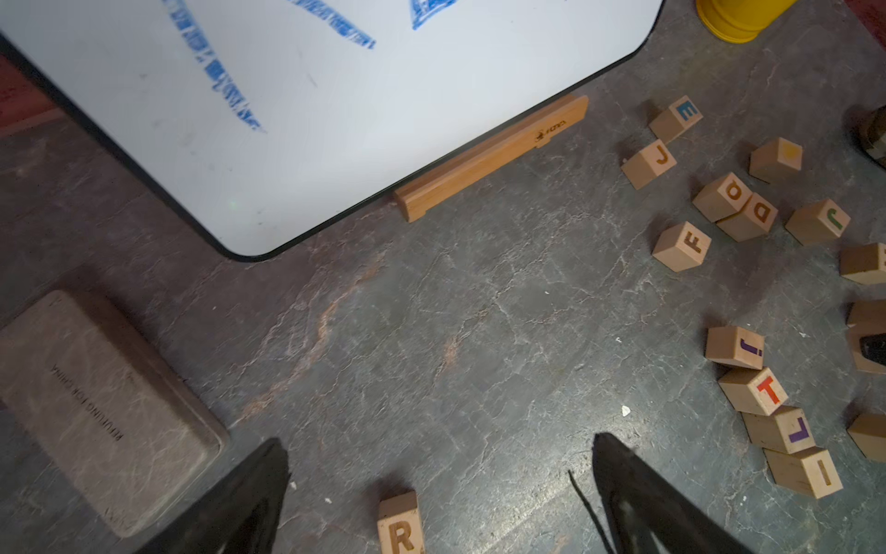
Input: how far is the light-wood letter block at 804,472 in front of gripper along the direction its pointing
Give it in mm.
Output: 101 mm.
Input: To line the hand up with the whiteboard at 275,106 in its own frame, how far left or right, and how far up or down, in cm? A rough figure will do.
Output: 9 cm to the left / 9 cm up.
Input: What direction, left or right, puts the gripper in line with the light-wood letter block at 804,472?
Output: Right.
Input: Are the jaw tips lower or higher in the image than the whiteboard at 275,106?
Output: Lower.
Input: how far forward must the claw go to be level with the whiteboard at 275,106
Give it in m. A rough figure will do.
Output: 0.13 m.
